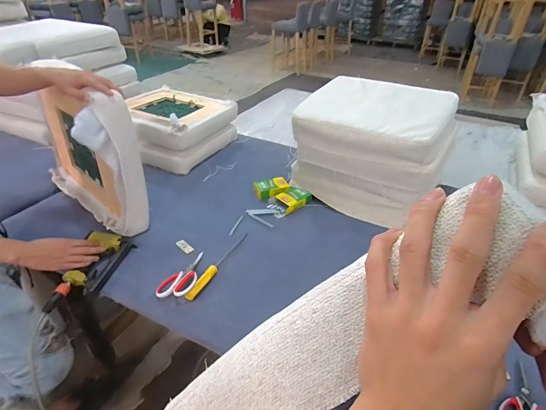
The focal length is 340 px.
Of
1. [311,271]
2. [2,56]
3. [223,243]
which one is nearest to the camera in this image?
[311,271]

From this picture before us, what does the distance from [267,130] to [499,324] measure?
2184 mm

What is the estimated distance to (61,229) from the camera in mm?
1091

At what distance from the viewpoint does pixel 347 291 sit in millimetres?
261

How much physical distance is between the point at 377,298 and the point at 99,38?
2.023 m

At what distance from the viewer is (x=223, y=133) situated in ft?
5.350

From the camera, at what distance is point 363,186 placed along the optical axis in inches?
45.29

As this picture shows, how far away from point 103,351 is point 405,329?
1575 millimetres

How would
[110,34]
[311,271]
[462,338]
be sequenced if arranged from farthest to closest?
1. [110,34]
2. [311,271]
3. [462,338]

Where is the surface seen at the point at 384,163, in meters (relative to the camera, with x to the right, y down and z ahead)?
(0.329, -0.121, 0.996)

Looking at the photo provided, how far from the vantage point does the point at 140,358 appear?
163.4 cm

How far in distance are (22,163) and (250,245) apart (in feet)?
3.579

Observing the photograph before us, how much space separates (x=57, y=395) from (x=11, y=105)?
1282 millimetres

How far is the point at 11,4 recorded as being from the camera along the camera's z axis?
6.102 ft

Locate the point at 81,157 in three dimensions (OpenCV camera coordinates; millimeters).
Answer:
(-626, -155, 1182)

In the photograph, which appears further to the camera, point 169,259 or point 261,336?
point 169,259

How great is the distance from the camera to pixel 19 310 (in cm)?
87.4

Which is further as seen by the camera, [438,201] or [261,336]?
[261,336]

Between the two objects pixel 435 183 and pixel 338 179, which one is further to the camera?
pixel 338 179

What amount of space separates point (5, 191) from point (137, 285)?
2.499 ft

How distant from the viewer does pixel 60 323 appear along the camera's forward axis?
5.463 ft

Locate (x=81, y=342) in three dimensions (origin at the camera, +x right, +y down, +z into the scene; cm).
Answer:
(-85.2, 61.6, 156.9)

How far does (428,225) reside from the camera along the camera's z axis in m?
0.230
